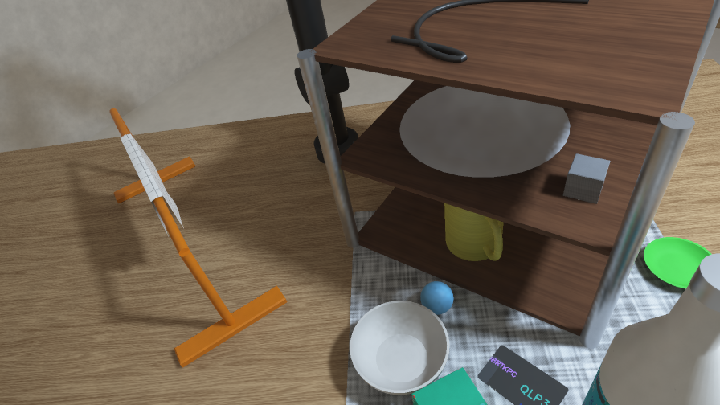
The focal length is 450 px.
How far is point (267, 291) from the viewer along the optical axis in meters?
0.66

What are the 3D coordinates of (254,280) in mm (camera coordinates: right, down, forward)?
(-162, 120, 694)

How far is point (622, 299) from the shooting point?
57.9 cm

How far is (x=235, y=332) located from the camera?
0.63 m

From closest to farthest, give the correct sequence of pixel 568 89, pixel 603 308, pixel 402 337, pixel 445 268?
pixel 568 89 < pixel 603 308 < pixel 402 337 < pixel 445 268

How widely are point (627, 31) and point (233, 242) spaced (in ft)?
2.02

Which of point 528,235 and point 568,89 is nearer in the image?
point 568,89

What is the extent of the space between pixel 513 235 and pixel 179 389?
0.51m

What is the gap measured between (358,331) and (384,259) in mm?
144

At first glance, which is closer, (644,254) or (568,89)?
(568,89)

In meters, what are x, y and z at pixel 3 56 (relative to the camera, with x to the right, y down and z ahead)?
(-1.605, -0.657, 2.043)

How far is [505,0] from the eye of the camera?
508 mm

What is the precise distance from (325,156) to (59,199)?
659 millimetres

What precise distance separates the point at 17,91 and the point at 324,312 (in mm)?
2258

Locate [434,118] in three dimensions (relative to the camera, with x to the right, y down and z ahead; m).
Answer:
(0.103, -0.116, 0.629)

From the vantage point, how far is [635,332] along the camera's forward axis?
0.33 metres

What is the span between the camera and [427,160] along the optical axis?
554 mm

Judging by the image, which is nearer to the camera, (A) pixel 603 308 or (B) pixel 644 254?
(A) pixel 603 308

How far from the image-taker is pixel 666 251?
2.014ft

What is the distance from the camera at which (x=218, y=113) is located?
2.44 m

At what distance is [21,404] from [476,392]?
592mm

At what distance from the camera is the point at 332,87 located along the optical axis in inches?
29.96

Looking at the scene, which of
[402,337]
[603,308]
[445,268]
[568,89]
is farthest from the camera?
[445,268]
